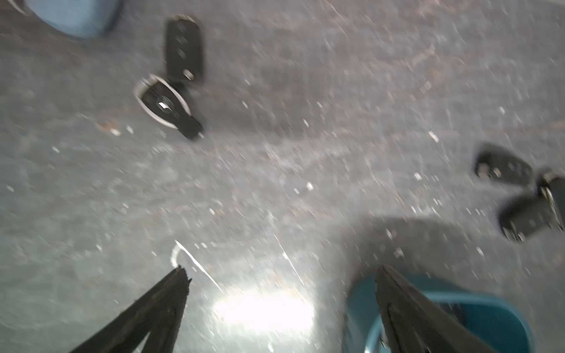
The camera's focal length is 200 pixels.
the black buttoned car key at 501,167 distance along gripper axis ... 14.9 centimeters
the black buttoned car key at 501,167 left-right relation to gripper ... Right
